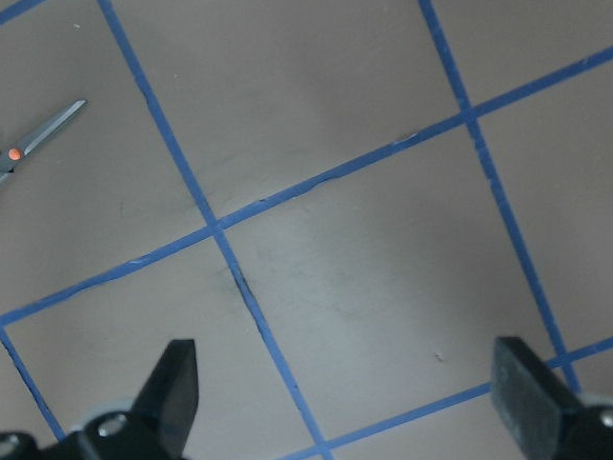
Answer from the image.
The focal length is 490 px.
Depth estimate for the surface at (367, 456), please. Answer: Approximately 44.8 centimeters.
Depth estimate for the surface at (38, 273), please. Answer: Approximately 44.0 centimeters.
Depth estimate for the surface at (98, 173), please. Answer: Approximately 42.4 centimeters.
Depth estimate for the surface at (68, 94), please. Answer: Approximately 41.8 centimeters.
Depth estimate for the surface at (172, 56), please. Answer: Approximately 40.4 centimeters.
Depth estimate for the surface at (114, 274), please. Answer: Approximately 43.6 centimeters.
